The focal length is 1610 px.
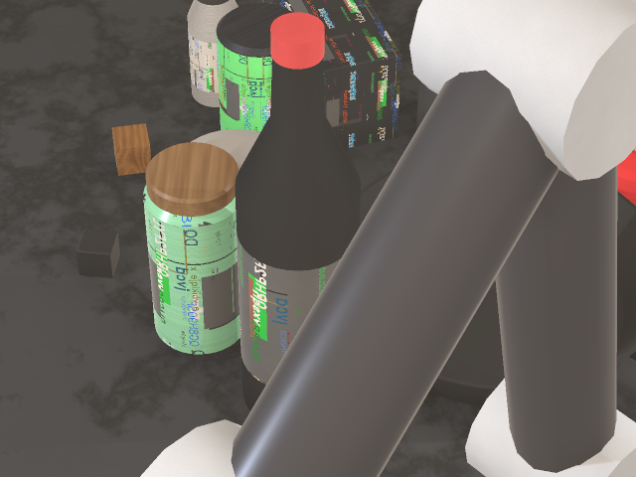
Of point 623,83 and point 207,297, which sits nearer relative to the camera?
point 623,83

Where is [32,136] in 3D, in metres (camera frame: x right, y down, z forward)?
(-0.229, -0.082, 1.290)

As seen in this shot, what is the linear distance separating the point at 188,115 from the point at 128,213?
0.124m

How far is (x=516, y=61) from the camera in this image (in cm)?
59.6

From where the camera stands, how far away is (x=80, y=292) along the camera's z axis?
45.76 inches

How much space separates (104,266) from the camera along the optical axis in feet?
3.823

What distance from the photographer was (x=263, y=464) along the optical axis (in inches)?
23.64

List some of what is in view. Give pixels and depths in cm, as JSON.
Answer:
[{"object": "block", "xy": [131, 148], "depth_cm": 124.0}, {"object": "bottle", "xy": [290, 204], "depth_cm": 93.7}]

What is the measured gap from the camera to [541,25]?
0.593 m

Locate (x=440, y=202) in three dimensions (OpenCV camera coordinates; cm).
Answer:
(4.6, -1.4, 60.0)

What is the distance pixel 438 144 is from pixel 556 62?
5.5 centimetres

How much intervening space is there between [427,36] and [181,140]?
682 millimetres

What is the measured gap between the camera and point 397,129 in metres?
1.286

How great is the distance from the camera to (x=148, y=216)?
1.045 meters

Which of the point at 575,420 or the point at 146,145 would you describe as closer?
the point at 575,420

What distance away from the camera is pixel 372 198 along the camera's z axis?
1182mm

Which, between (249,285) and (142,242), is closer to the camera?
(249,285)

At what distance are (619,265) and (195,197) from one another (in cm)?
33.5
